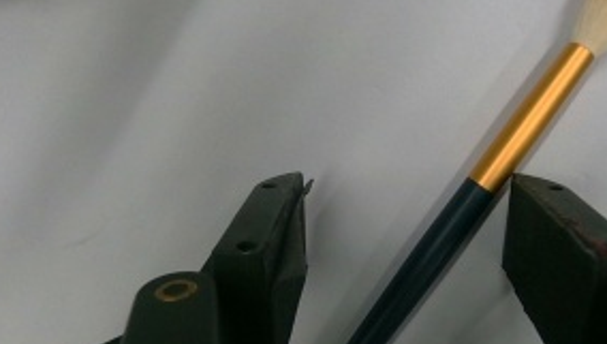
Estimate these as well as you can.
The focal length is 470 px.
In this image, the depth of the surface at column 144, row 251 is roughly 12.0 centimeters.
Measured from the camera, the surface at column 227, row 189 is 11.5 centimeters away.
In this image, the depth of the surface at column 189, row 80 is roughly 11.6 centimeters.
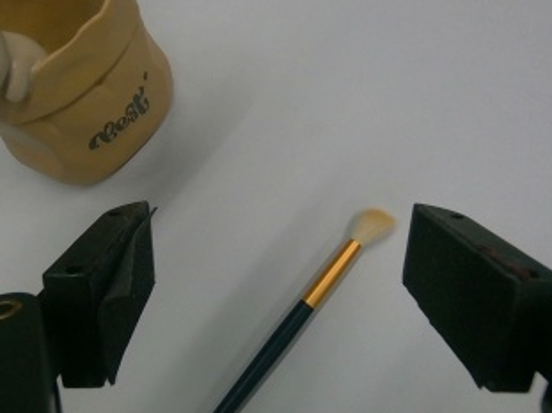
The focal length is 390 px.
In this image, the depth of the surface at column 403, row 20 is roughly 21.4 centimeters.
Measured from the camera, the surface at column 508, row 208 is 18.8 centimeters away.
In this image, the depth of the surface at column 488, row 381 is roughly 7.4 centimeters.
